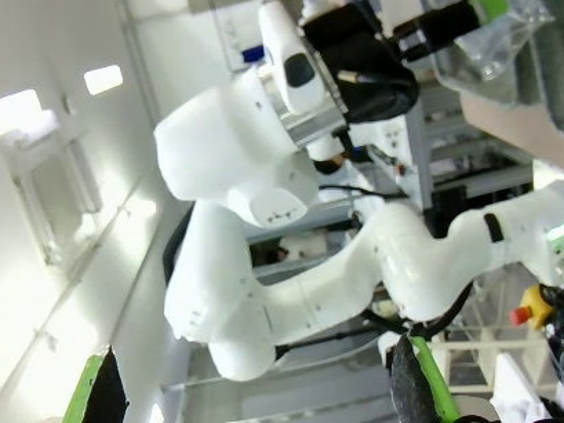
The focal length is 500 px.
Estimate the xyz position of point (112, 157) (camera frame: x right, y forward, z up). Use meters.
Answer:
(-1.430, 4.106, 0.463)

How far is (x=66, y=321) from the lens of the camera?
8.411ft

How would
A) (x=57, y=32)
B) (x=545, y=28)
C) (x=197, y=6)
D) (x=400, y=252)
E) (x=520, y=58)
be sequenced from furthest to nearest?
(x=197, y=6) > (x=57, y=32) > (x=400, y=252) > (x=520, y=58) > (x=545, y=28)

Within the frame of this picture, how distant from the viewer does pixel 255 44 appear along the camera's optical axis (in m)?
6.186

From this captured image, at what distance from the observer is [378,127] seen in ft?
6.335

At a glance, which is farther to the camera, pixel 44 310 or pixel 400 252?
pixel 44 310

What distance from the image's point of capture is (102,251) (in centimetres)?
334.8

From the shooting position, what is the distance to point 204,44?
601.4 cm

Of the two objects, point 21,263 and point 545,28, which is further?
point 21,263

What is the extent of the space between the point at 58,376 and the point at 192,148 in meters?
2.340

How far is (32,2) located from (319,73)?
140.40 inches

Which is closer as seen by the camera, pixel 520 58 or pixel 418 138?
pixel 520 58

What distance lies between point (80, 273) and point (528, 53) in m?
2.857

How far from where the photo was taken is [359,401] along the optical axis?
3.810 meters

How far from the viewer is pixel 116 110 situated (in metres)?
4.550

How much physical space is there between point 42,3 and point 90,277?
2.122 m

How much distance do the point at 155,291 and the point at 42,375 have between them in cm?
216.2

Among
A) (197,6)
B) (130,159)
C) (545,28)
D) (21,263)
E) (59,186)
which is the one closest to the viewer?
(545,28)

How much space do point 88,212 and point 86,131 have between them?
73.6 centimetres

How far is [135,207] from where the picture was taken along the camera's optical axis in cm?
433.6

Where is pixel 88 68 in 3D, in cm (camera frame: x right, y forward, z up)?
(-165.7, 406.3, 126.6)

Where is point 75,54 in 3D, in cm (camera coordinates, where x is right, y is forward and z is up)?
(-168.0, 379.3, 131.6)

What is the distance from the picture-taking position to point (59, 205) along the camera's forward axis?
292.4 cm
